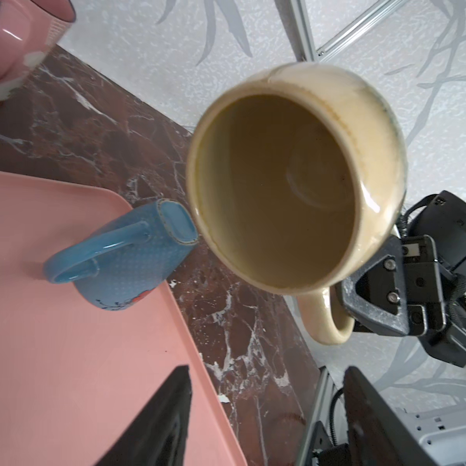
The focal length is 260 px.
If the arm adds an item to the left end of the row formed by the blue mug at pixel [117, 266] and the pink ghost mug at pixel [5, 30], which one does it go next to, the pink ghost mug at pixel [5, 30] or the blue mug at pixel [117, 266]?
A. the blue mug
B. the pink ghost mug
B
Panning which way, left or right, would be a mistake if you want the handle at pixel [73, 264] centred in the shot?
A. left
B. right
B
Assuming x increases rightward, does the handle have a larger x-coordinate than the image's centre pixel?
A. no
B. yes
A
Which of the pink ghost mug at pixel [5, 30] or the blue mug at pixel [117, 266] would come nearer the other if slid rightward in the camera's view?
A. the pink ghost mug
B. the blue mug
A
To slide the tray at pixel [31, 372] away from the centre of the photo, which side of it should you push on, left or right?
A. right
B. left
A
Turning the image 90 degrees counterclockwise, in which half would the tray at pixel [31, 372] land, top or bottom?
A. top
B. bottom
B
